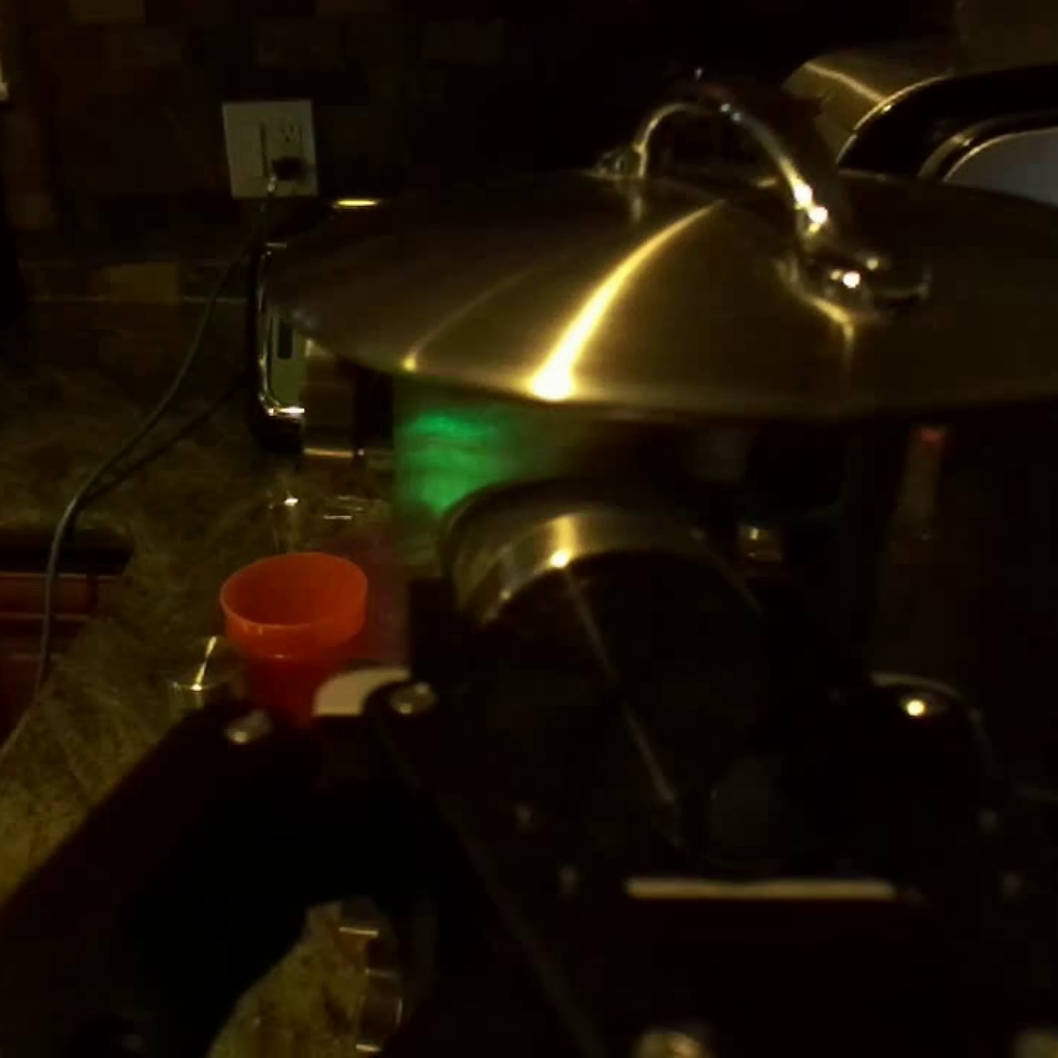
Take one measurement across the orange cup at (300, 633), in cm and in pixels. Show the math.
Physical size ~ 7.5 cm
Edges: (220, 592), (346, 656)
Size in the image = sqrt((346 - 220)**2 + (656 - 592)**2) = 141 px
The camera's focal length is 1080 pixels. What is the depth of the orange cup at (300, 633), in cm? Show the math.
Depth = focal length * physical size / size in the image = 1080 * 7.5 / 141 = 57.4 cm
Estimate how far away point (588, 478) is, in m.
0.163
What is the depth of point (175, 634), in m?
0.718
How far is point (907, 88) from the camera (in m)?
0.381
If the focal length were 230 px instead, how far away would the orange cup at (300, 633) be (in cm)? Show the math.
Depth = focal length * physical size / size in the image = 230 * 7.5 / 141 = 12.2 cm
